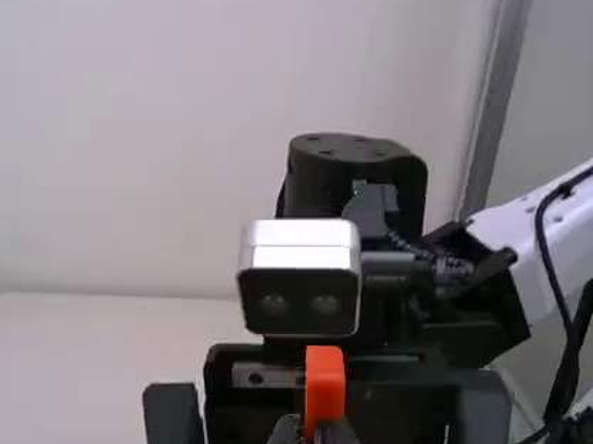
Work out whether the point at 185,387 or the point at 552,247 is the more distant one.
point at 552,247
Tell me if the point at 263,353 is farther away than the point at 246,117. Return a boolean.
false
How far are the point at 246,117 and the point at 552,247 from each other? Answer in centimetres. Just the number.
62.1
